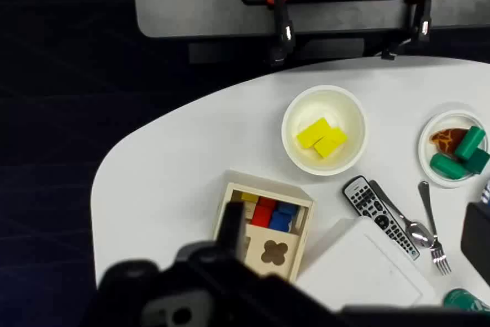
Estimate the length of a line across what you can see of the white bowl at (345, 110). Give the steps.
Physical span ≈ 15.5 cm
Edge pixels: (323, 86), (323, 176)
Span in pixels = 176 − 86 = 90 px
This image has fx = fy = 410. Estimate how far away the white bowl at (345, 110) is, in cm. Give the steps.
Depth = focal length × physical span / span in pixels = 410 × 15.5 / 90 = 70.6 cm
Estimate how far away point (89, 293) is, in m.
1.440
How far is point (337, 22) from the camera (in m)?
0.581
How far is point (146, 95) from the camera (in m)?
1.392
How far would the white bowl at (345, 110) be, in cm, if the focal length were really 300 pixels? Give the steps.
Depth = focal length × physical span / span in pixels = 300 × 15.5 / 90 = 51.7 cm
